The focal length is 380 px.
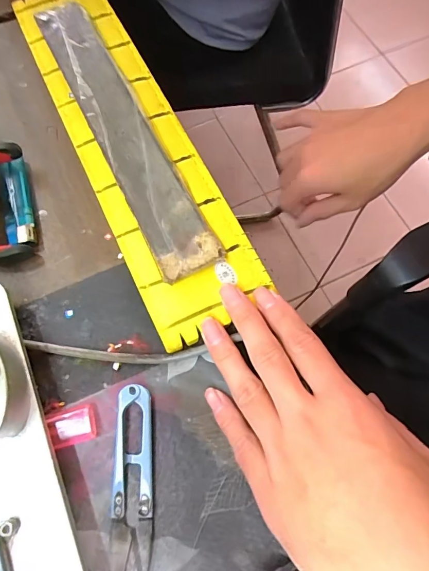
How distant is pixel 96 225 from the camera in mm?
275

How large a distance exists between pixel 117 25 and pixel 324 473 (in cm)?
36.4

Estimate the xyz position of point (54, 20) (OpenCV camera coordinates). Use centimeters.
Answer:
(-13.5, -22.3, 31.4)

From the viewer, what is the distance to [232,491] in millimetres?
219

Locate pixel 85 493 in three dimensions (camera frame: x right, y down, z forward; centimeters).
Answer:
(-7.3, 11.8, 21.7)

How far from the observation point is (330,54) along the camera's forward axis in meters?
0.59

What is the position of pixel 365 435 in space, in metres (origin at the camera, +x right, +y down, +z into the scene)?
(0.067, 0.066, 0.171)

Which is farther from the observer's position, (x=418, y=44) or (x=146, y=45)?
(x=418, y=44)

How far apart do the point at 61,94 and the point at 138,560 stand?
0.32 metres

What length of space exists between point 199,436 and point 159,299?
0.09 m

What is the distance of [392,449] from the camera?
16.6 cm

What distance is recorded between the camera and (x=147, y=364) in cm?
24.1

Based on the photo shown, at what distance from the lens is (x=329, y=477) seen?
164mm

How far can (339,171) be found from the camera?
31.6cm

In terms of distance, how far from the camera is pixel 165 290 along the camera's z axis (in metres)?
0.25

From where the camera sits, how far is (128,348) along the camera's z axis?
0.794 ft

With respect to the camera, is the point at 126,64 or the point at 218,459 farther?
the point at 126,64

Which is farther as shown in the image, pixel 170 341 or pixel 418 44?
pixel 418 44

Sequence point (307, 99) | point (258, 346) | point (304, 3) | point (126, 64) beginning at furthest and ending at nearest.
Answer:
point (307, 99) > point (304, 3) > point (126, 64) > point (258, 346)

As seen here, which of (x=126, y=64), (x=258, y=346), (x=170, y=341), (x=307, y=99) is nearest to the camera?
(x=258, y=346)

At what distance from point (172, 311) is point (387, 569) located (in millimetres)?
160

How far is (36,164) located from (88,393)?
0.18 meters

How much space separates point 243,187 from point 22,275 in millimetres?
826
